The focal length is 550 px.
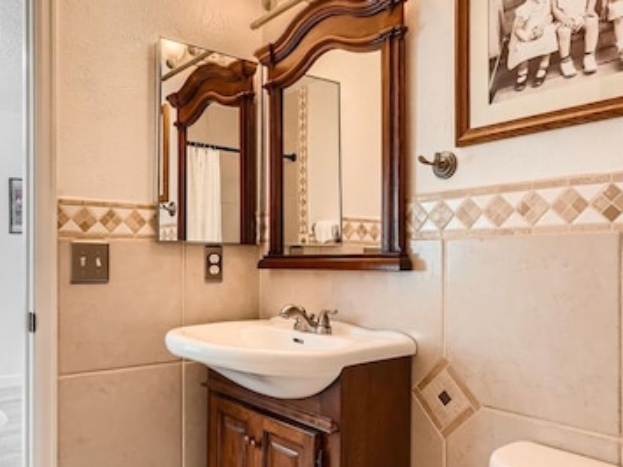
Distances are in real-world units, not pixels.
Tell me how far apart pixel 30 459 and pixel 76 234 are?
663mm

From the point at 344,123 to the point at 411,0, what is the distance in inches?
15.2

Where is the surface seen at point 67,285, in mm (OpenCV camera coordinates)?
(-728, 155, 1575)

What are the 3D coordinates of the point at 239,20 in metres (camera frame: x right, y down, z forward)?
(-0.27, -0.79, 2.05)

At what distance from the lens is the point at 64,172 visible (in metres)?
1.59

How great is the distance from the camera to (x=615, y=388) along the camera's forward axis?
115 cm

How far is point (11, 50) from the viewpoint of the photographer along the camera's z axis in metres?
3.24

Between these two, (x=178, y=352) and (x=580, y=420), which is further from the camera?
(x=178, y=352)

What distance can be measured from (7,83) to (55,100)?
2798 millimetres

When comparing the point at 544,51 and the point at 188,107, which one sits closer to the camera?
the point at 544,51

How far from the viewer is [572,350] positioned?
1209 mm

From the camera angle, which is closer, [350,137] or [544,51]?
[544,51]

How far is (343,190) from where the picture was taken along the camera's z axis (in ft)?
5.72

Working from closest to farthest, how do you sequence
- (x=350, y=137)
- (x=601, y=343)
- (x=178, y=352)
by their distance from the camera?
1. (x=601, y=343)
2. (x=178, y=352)
3. (x=350, y=137)

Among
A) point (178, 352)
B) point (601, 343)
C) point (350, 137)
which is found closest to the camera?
point (601, 343)

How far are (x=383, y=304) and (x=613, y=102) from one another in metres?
0.76

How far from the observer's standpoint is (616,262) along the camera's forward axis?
1.16m

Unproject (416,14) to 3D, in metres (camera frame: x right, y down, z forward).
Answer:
(0.29, -0.60, 1.56)

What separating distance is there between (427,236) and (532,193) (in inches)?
11.7

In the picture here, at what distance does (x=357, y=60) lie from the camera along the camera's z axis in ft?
5.57

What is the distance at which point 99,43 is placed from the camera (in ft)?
5.51

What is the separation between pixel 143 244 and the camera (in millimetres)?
1741

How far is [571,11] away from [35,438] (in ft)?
5.72
